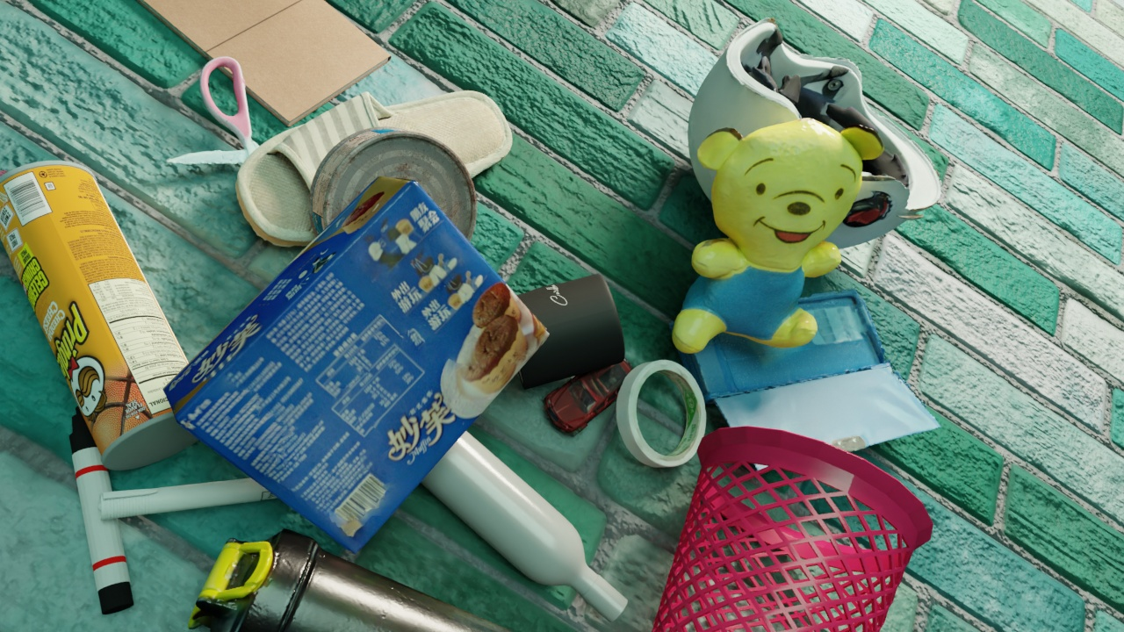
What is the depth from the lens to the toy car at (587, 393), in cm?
70.2
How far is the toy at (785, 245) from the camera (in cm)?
70.5
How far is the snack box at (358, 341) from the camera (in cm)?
54.8
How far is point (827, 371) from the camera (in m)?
0.758
